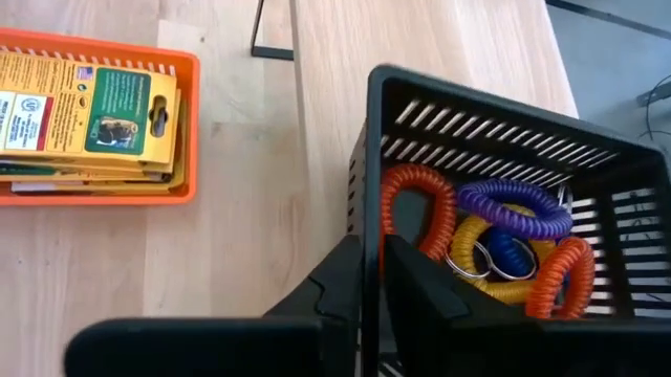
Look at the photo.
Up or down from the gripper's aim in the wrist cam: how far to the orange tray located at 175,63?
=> 5.7 cm up.
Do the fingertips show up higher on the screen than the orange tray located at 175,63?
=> No.
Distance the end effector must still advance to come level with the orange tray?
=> 16.4 cm.
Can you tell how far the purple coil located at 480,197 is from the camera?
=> 16.8 cm.
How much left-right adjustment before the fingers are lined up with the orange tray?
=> 12.8 cm to the left.
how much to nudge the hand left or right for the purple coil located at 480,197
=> 6.0 cm to the right.
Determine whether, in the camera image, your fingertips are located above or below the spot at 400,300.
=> Above.
